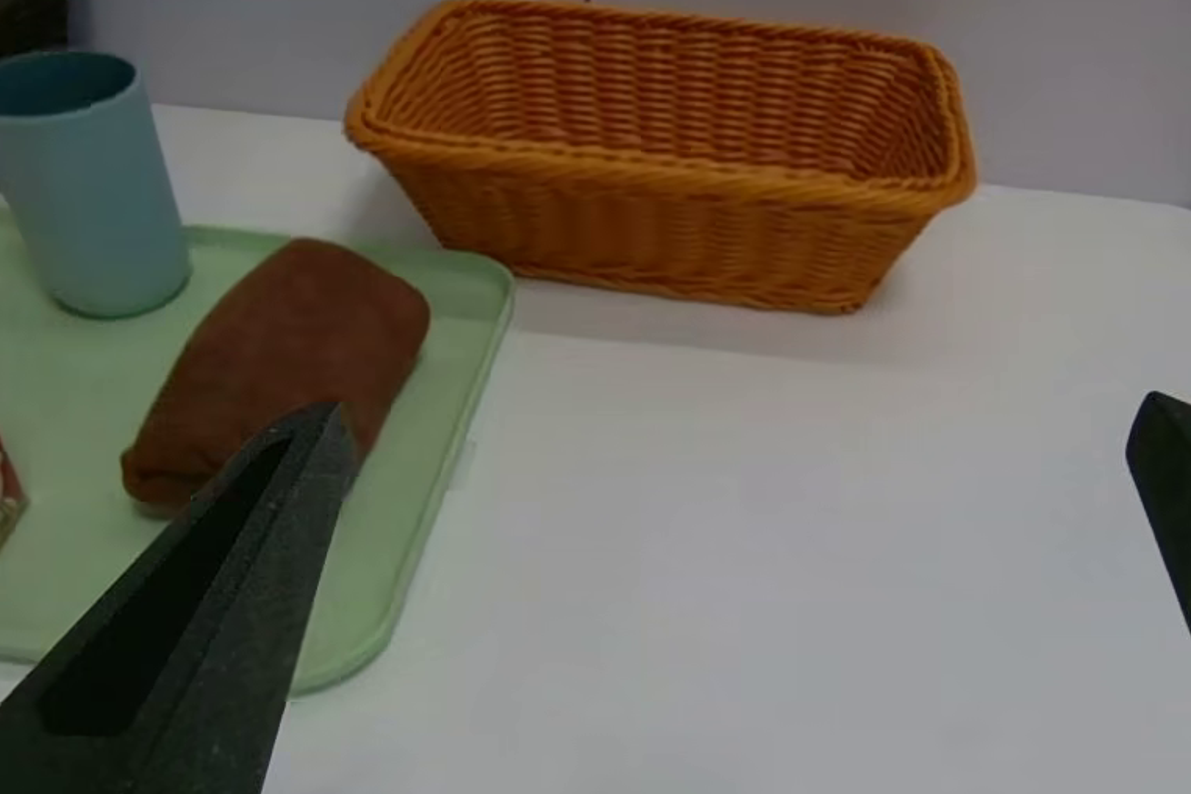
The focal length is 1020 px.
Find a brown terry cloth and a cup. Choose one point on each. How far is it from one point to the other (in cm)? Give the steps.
Brown terry cloth: pixel (310, 336), depth ≈ 39.4 cm
Cup: pixel (102, 224), depth ≈ 44.6 cm
Difference in the image plane ≈ 12.4 cm
Depth difference = 44.6 − 39.4 = 5.2 cm
Total distance = √(difference in the image plane² + depth difference²) = √(12.4² + 5.2²) = 13.4 cm
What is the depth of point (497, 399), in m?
0.458
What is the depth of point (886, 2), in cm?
57.0
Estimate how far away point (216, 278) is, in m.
0.509
